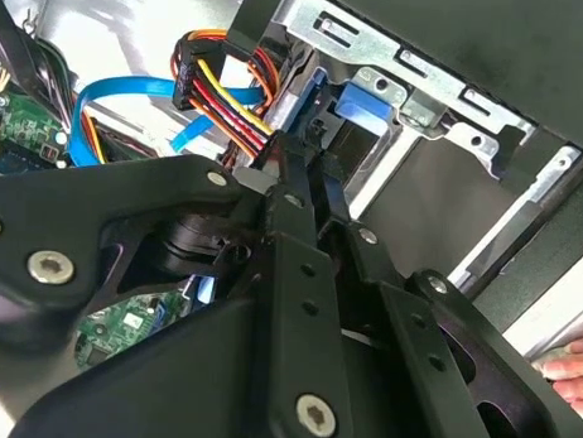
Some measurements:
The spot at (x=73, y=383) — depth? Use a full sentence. Looking through the camera, the spot at (x=73, y=383) is about 63 millimeters away.
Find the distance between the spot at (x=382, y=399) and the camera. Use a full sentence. The distance between the lens and the spot at (x=382, y=399) is 87 millimeters.
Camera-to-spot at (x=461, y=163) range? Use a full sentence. The estimated depth of the spot at (x=461, y=163) from the camera is 241 millimeters.
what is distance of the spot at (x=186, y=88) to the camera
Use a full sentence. The spot at (x=186, y=88) lies at roughly 163 millimeters from the camera.
